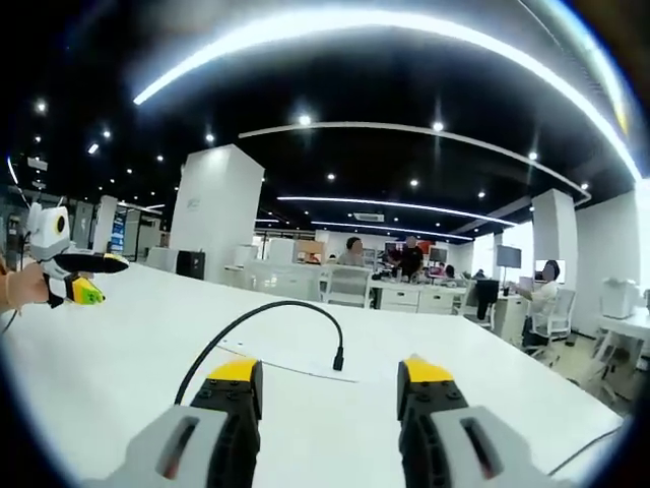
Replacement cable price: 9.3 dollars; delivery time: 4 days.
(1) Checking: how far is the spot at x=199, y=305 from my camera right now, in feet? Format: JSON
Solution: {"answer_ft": 2.0}
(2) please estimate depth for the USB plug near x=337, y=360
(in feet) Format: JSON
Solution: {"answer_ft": 1.1}
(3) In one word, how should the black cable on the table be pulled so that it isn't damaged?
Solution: Gently
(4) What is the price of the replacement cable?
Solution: The replacement cable costs 9.3 dollars.
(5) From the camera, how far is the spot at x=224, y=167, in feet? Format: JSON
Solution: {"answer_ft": 8.3}
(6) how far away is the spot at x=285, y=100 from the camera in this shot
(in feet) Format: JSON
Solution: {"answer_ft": 7.1}
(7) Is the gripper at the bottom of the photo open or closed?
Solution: The gripper at the bottom of the photo is open.
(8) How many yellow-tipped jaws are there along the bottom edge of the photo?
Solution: There are two yellow-tipped jaws along the bottom edge.
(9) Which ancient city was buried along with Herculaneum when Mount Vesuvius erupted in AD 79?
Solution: Pompeii was buried along with Herculaneum in that eruption.
